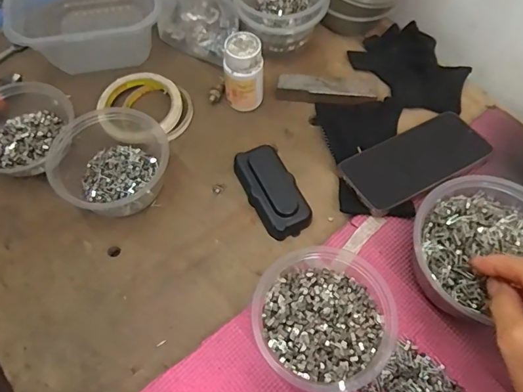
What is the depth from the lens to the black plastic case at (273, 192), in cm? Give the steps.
Edges: (249, 149), (296, 236)
Actual size across the line of sight: about 10.6 cm
Size in pixels = sqrt((296 - 249)^2 + (236 - 149)^2) = 99 px
Focal length: about 430 px
Distance = focal length * actual size / size in pixels = 430 * 10.6 / 99 = 46.0 cm
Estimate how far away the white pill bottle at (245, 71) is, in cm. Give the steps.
Edges: (243, 30), (243, 112)
Actual size across the line of sight: about 9.3 cm
Size in pixels = 112 - 30 = 82 px
Distance = focal length * actual size / size in pixels = 430 * 9.3 / 82 = 48.8 cm
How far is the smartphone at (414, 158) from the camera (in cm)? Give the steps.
Edges: (356, 195), (475, 130)
Actual size across the line of sight: about 14.8 cm
Size in pixels = sqrt((475 - 356)^2 + (195 - 130)^2) = 136 px
Distance = focal length * actual size / size in pixels = 430 * 14.8 / 136 = 46.8 cm
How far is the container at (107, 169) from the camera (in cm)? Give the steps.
Edges: (45, 162), (167, 162)
Actual size across the line of sight: about 13.2 cm
Size in pixels = 167 - 45 = 122 px
Distance = focal length * actual size / size in pixels = 430 * 13.2 / 122 = 46.5 cm
